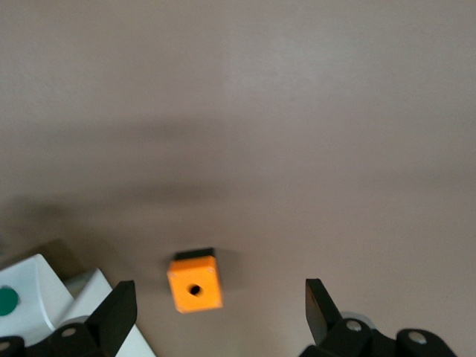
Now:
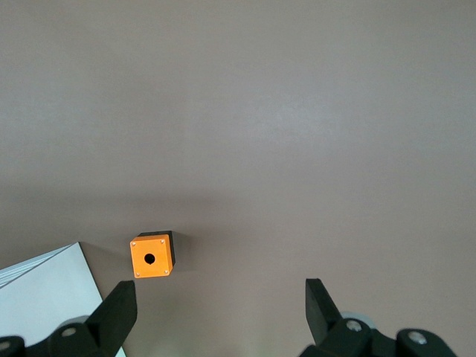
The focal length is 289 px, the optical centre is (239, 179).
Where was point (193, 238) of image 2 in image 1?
[240, 255]
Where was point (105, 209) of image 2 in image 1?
[128, 229]
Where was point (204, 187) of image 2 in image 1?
[251, 195]
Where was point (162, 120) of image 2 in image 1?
[191, 111]
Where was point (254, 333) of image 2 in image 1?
hidden
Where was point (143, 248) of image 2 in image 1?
[186, 278]
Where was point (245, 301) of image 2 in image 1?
[303, 316]
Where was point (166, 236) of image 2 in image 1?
[211, 260]
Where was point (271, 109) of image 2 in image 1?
[340, 87]
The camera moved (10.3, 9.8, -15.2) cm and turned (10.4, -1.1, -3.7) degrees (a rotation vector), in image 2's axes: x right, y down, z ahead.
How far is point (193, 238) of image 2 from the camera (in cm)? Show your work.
Same point in image 1: (240, 255)
Lens distortion: small
Corrected for the turn = (240, 255) rotated by (-10.4, 1.1, 3.7) degrees = (239, 315)
Parallax in y = 315 − 238 = 77 px
Pixels from centre = 315 − 179 = 136 px
Depth = (focal length × move down − pixels from centre × move ahead) / parallax = (289 × 9.8 − 136 × (-15.2)) / 77 = (2832.2 − (-2067.2)) / 77 = 4899.4 / 77 = 63.6 cm
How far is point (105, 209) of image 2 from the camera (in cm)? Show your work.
Same point in image 1: (128, 229)
Lens distortion: small
Corrected for the turn = (128, 229) rotated by (-10.4, 1.1, 3.7) degrees = (124, 277)
Parallax in y = 277 − 209 = 68 px
Pixels from centre = 277 − 179 = 98 px
Depth = (focal length × move down − pixels from centre × move ahead) / parallax = (289 × 9.8 − 98 × (-15.2)) / 68 = (2832.2 − (-1489.6)) / 68 = 4321.8 / 68 = 63.6 cm
